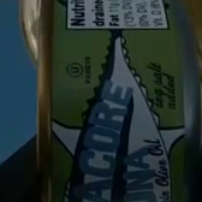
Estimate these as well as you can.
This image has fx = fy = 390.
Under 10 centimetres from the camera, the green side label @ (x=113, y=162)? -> Yes
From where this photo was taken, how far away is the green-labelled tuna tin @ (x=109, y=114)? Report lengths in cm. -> Roughly 7.9 centimetres
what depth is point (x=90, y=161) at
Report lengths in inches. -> Roughly 3.1 inches
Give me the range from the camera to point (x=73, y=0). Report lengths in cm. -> Roughly 8.7 centimetres
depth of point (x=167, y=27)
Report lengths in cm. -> Roughly 8.4 centimetres
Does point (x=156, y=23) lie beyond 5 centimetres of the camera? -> Yes
